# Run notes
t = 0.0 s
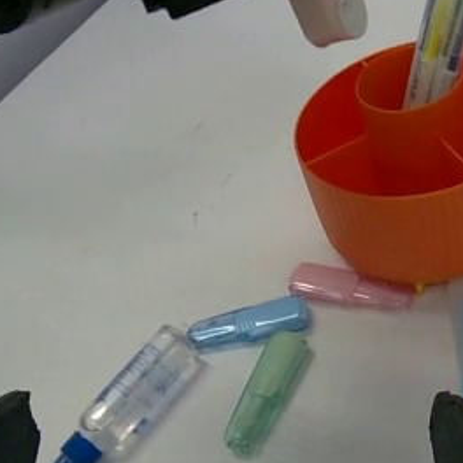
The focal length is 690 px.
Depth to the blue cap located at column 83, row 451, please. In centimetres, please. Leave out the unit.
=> 42.6
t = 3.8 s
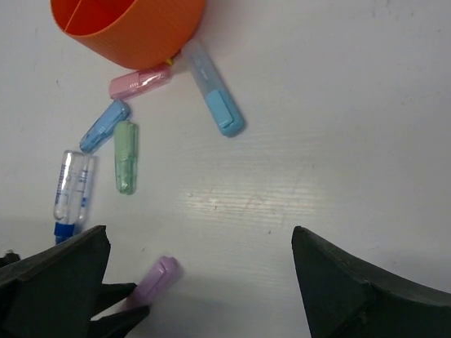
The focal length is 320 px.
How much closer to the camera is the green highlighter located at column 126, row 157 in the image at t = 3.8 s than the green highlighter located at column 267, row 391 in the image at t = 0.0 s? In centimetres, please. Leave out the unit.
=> 5.6
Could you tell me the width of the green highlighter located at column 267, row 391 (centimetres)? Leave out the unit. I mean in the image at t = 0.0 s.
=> 2.7
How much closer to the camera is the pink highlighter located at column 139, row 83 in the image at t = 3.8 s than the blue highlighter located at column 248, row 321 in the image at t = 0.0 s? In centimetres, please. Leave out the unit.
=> 9.0
